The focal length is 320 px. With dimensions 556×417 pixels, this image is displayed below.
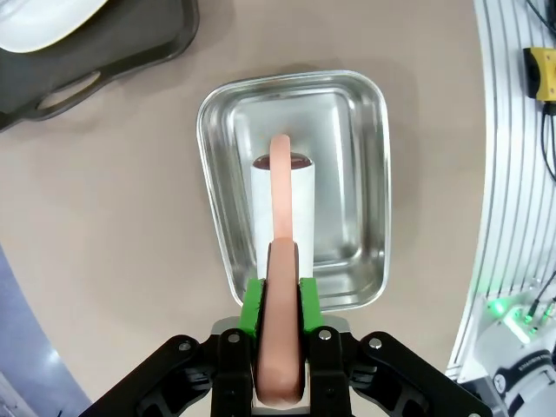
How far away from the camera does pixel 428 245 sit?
28.7cm

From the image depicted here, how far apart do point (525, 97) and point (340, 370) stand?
50.2 centimetres

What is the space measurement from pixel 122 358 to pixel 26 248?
19.7 centimetres

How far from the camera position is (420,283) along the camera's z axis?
305mm

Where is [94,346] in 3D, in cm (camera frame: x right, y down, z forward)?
(-25.9, 18.8, 36.7)

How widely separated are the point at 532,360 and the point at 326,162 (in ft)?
1.707

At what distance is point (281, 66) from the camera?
9.23 inches

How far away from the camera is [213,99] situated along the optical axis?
0.635 ft

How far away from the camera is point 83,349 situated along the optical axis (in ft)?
1.224

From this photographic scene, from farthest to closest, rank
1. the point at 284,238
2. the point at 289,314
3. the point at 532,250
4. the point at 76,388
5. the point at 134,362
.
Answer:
1. the point at 76,388
2. the point at 532,250
3. the point at 134,362
4. the point at 284,238
5. the point at 289,314

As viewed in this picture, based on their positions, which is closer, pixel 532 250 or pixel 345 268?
pixel 345 268

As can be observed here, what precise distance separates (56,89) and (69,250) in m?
0.181

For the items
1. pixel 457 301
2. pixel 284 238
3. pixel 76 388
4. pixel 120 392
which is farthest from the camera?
pixel 76 388

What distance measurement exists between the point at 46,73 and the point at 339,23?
283 millimetres

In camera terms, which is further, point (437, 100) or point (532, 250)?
point (532, 250)

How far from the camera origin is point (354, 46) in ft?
0.739

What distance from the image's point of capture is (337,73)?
7.33 inches

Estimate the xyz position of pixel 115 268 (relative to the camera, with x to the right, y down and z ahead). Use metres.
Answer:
(-0.179, 0.060, 0.314)

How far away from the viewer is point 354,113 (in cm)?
23.9

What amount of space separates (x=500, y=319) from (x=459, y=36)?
52.6 centimetres

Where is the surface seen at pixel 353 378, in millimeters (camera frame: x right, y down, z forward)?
(27, 59, 100)

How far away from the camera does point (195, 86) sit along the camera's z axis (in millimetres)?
243

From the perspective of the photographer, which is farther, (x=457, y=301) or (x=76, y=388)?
(x=76, y=388)
